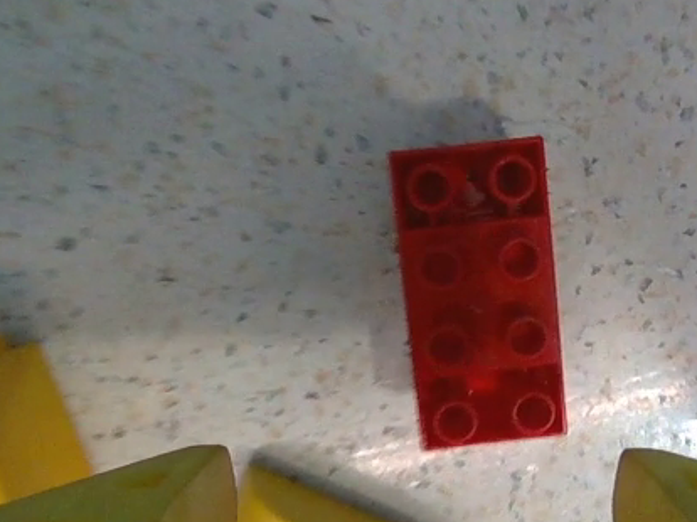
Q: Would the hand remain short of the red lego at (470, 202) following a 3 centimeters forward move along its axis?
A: yes
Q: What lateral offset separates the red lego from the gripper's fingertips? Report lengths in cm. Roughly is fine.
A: right 1
